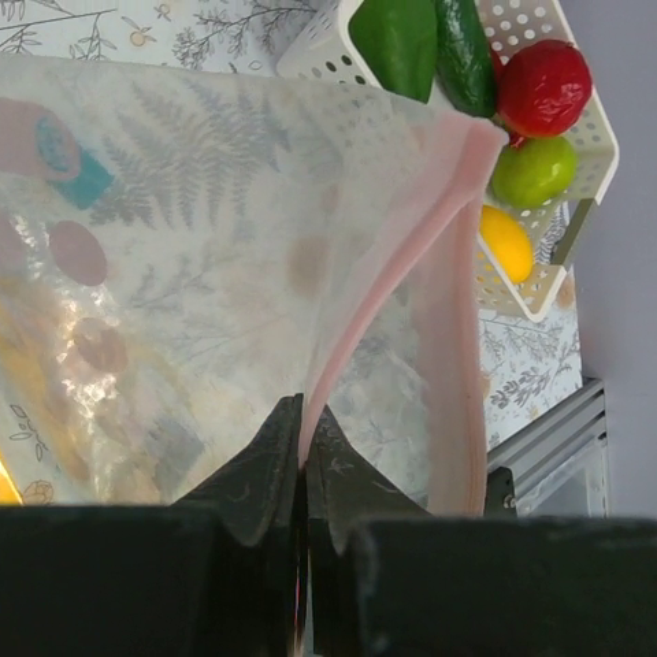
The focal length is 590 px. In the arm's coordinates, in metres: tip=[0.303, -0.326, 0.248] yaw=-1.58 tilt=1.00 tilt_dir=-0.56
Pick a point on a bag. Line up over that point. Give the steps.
Bag: at (181, 233)
Where the gripper would land: (51, 344)
Offset right in the image ≈ 0.059 m
Offset up in the image ≈ 0.061 m
Image right, in the arm's axes = (cos(yaw), sin(yaw)) = (cos(-1.58), sin(-1.58)) = (-0.009, -1.000)
Image up, in the arm's axes = (-sin(yaw), cos(yaw)) = (1.000, -0.009)
Move = offset right × image right + offset up × image up = 0.059 × (-0.009, -1.000) + 0.061 × (1.000, -0.009) = (0.060, -0.060) m
Goal = tip + move = (0.303, -0.326) + (0.060, -0.060) = (0.363, -0.386) m
Length of the move = √(0.060² + (-0.060)²) = 0.085 m
Lined up before the move (within 0.02 m)? 0.085 ≥ 0.02, so no
